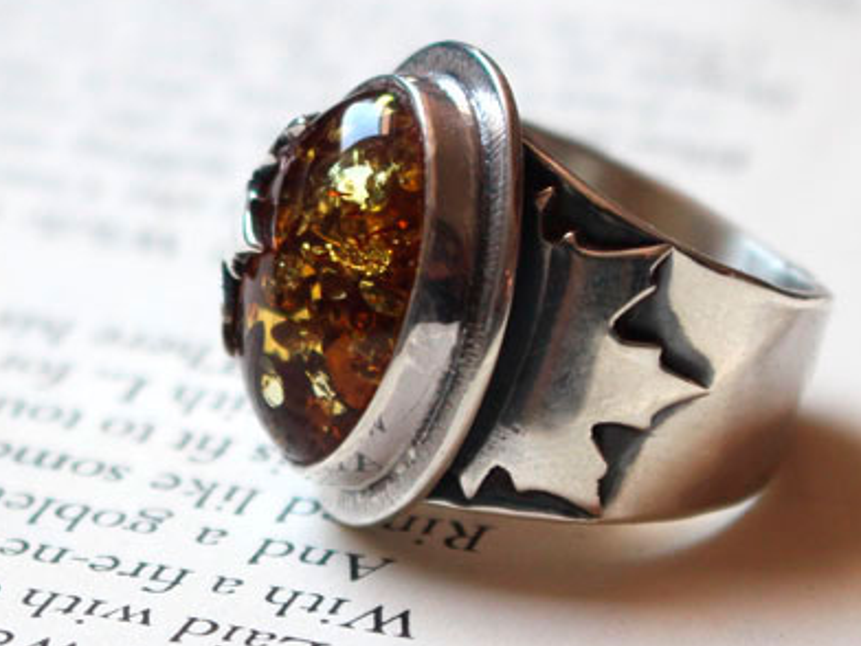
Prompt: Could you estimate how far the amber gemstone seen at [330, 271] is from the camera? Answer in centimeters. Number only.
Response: 12.2

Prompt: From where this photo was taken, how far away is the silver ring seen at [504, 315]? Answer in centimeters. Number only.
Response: 11.8

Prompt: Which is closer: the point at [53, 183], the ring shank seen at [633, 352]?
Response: ring shank seen at [633, 352]

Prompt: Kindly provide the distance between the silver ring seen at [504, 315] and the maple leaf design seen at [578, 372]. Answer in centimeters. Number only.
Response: 0.6

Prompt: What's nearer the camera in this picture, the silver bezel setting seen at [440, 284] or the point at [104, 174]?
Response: silver bezel setting seen at [440, 284]

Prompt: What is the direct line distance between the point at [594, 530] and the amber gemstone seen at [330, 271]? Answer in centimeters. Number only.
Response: 1.8

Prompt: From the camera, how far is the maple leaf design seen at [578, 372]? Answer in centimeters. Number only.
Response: 12.2

